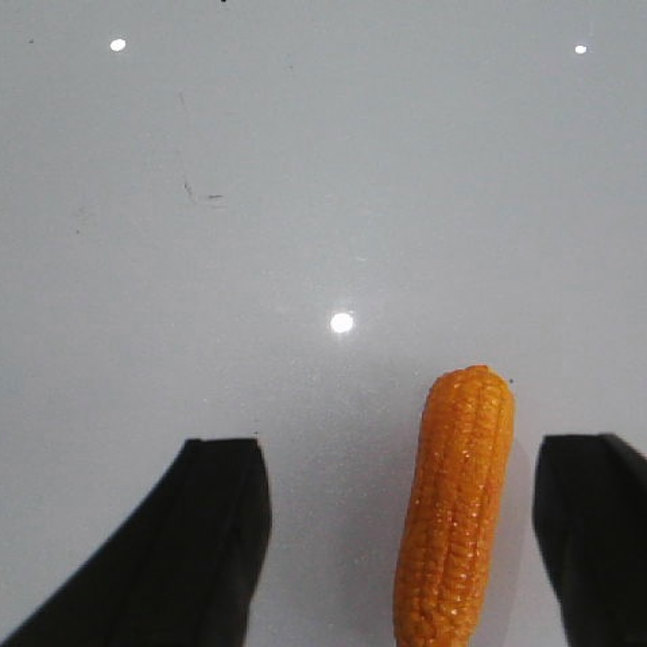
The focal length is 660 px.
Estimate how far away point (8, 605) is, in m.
0.321
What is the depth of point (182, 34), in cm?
55.3
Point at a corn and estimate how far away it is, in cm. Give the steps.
Pixel: (465, 432)
Endpoints: (410, 501), (498, 515)
Apparent size = sqrt((498 - 410)**2 + (515 - 501)**2) = 89 px
True size ~ 3.9 cm
Distance = focal length * true size / apparent size = 660 * 3.9 / 89 = 28.9 cm
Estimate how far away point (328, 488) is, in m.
0.341
